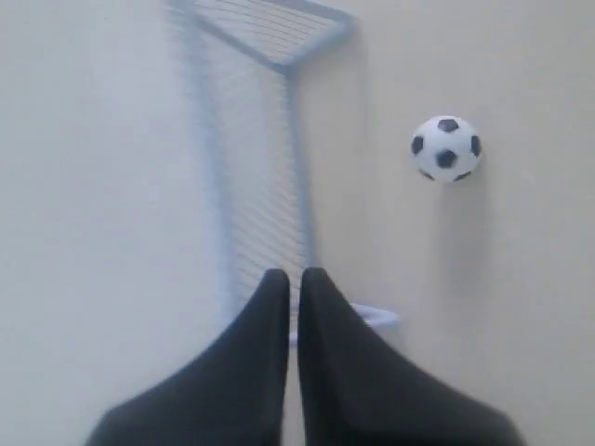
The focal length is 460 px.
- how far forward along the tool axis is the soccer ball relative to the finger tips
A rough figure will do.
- 16 cm.
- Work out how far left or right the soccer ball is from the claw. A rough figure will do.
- Right by 8 cm.
